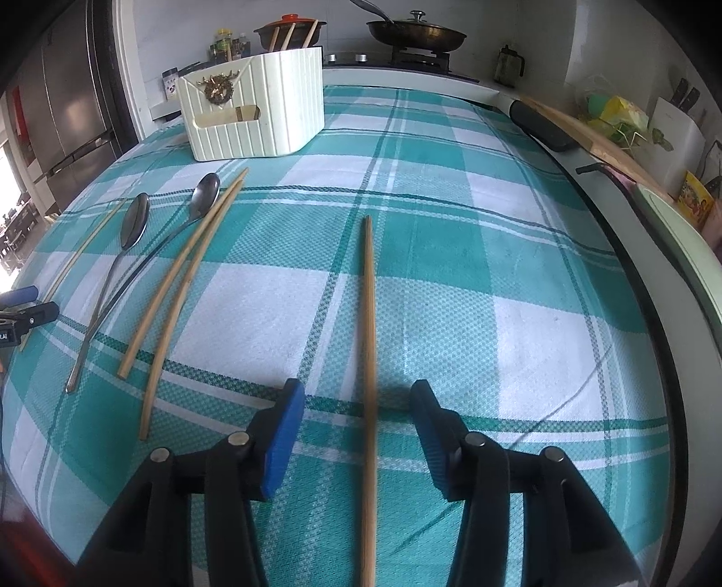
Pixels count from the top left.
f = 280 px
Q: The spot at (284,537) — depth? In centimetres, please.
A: About 8.5 cm
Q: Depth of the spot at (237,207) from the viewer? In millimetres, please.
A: About 212 mm
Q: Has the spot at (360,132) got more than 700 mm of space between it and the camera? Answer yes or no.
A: No
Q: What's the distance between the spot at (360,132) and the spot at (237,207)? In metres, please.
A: About 0.211 m
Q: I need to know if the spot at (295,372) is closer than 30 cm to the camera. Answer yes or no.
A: Yes
